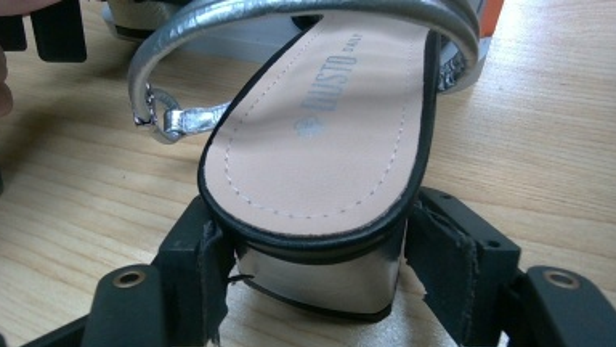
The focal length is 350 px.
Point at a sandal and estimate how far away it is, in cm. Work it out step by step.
Pixel: (316, 153)
Edge pixels: (132, 65), (424, 169)
Span in the image = √((424 − 132)² + (169 − 65)²) = 310 px
Actual span ≈ 7.0 cm
Distance from the camera = focal length × actual span / span in the image = 350 × 7.0 / 310 = 7.9 cm
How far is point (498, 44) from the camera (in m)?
0.173
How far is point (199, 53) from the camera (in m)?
0.205
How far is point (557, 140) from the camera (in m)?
0.135
